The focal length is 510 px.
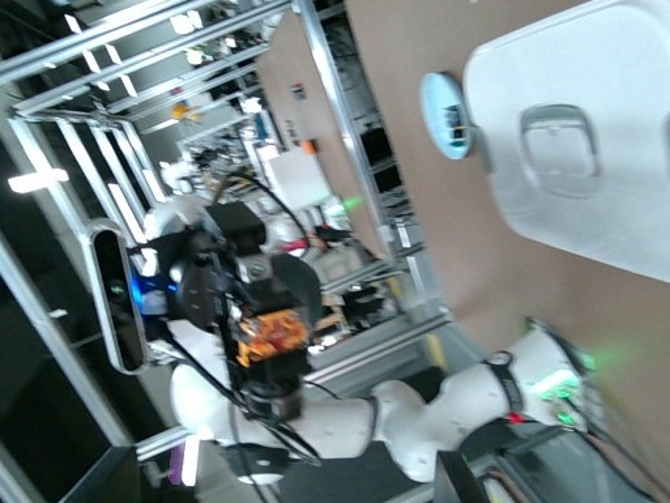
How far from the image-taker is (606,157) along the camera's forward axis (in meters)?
0.435

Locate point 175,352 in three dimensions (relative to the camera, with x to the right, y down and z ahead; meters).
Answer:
(-0.126, 0.080, 0.394)

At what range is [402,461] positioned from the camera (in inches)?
37.57

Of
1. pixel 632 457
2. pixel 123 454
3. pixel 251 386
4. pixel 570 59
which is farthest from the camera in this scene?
pixel 632 457

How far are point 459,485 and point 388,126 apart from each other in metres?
1.459

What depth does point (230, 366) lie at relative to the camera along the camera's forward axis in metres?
0.293

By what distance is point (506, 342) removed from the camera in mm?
1301

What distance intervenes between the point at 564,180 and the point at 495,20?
409 millimetres

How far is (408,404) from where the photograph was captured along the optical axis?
102.6 centimetres

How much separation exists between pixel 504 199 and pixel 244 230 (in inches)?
17.74

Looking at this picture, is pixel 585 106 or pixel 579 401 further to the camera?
pixel 579 401

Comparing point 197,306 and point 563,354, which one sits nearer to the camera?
point 197,306

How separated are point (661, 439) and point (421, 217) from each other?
2.985ft

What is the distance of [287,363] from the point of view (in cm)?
27.2

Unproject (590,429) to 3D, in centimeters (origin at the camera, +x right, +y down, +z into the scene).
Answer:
(52.5, 36.5, 102.3)

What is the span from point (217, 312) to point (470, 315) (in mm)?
1277

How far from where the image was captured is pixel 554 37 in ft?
1.431

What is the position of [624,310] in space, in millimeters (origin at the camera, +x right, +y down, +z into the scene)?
(439, 89, 766)

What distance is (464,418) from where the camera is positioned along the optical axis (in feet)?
3.247

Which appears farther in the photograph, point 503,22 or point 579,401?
point 579,401

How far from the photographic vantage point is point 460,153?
105.2cm

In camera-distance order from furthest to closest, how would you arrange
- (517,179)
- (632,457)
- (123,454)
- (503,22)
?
(632,457) → (503,22) → (517,179) → (123,454)

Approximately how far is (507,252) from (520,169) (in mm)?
533
